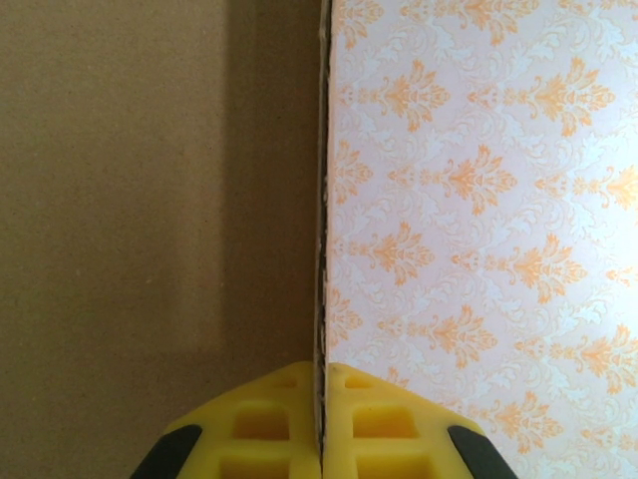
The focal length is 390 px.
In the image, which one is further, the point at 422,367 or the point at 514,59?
the point at 422,367

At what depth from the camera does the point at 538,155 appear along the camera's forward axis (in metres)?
0.324

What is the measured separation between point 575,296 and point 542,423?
0.121 meters

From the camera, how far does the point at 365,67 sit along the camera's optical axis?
0.352 m

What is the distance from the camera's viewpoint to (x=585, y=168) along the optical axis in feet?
1.037

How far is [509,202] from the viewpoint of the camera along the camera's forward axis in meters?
0.334

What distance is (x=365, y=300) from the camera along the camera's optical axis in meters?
0.380

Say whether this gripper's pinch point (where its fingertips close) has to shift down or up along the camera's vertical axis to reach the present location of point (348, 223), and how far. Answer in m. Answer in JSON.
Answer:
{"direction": "up", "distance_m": 0.048}

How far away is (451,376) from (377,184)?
0.195 metres

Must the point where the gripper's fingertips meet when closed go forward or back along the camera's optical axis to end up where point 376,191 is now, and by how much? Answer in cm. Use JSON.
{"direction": "forward", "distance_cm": 27.1}

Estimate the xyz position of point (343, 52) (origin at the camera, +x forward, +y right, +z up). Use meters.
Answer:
(0.356, 0.019, 0.168)

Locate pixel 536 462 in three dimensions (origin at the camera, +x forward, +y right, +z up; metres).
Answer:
(0.356, 0.197, -0.208)

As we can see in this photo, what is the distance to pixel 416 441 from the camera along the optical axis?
6.1 centimetres

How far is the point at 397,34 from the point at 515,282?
242 millimetres

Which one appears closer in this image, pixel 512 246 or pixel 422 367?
pixel 512 246

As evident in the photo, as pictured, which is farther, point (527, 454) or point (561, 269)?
point (527, 454)

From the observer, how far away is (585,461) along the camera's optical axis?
0.344m

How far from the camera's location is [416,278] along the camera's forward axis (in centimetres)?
36.4

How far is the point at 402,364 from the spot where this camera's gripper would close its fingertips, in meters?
0.309

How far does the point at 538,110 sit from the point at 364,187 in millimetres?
158

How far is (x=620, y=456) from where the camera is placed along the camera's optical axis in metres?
0.336

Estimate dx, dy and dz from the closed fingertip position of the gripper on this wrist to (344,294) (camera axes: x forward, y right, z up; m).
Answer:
(0.292, 0.021, -0.023)

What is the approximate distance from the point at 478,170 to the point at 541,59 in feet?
0.326

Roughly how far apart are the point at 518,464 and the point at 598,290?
17.8cm

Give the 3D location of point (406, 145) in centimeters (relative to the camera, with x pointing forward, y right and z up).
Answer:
(35.1, 7.5, 8.2)
